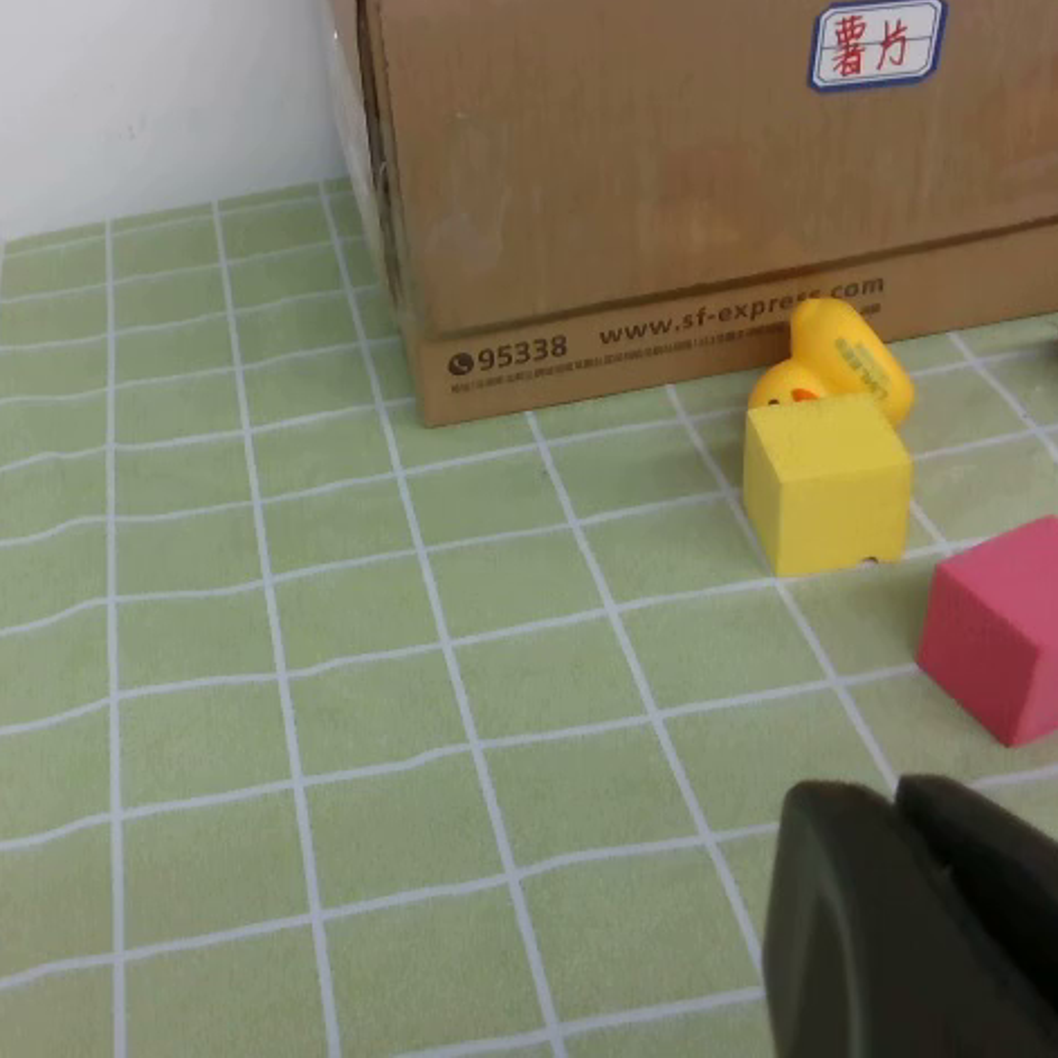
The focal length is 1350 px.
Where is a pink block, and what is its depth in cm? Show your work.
Position in the image: (998, 614)
Edge pixels: (993, 540), (993, 733)
Size in pixels = 733 - 540 = 193 px
Actual size ~ 5.0 cm
Distance from the camera = focal length * actual size / size in pixels = 1350 * 5.0 / 193 = 35.0 cm
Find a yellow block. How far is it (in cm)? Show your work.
Position in the image: (825, 463)
Edge pixels: (743, 496), (910, 471)
Size in pixels = sqrt((910 - 743)**2 + (496 - 471)**2) = 169 px
Actual size ~ 5.2 cm
Distance from the camera = focal length * actual size / size in pixels = 1350 * 5.2 / 169 = 41.5 cm
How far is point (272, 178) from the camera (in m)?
0.677
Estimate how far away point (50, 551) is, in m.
0.474
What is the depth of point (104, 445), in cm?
52.1
